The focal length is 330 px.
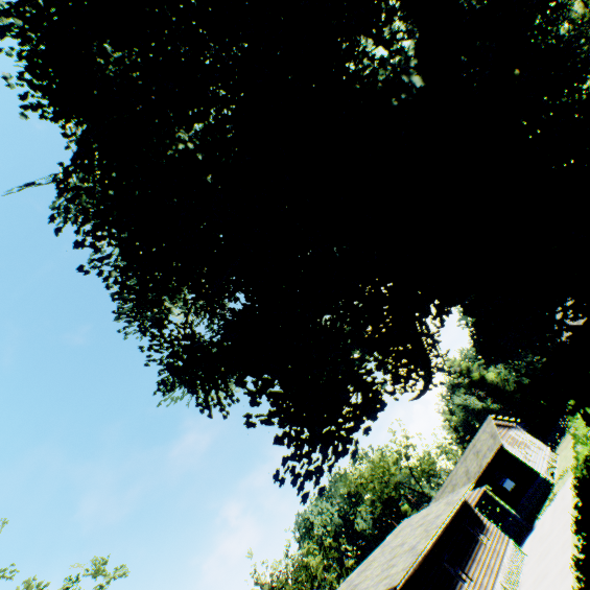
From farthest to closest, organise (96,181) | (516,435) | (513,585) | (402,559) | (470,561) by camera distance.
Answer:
(516,435)
(513,585)
(470,561)
(402,559)
(96,181)

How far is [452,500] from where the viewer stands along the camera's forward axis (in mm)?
23246

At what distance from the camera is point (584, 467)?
36.2 ft

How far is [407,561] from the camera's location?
53.8 ft

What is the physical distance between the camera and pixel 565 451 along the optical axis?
33714 millimetres

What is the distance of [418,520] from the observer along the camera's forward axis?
949 inches

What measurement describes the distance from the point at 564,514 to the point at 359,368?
58.0ft

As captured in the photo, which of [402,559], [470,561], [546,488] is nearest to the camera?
[402,559]

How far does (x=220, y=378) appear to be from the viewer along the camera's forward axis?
16661mm

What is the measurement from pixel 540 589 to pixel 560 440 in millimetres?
31764

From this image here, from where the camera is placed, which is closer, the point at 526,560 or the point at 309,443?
the point at 309,443

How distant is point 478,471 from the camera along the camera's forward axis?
102 feet

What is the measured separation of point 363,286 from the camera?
11295mm

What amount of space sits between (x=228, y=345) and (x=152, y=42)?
36.9ft

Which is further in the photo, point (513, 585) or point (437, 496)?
point (437, 496)

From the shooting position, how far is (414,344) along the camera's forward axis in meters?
12.5

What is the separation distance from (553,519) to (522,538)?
22.2 feet

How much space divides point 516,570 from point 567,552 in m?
8.79

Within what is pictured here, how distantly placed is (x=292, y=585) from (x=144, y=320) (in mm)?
53788

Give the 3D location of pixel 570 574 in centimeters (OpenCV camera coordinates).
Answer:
(1142, 1161, 1419)

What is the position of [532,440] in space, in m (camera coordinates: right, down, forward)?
(25.53, 15.63, 36.67)

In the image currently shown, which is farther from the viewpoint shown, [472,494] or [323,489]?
[472,494]

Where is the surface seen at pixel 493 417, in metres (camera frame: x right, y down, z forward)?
(21.30, 13.12, 36.49)
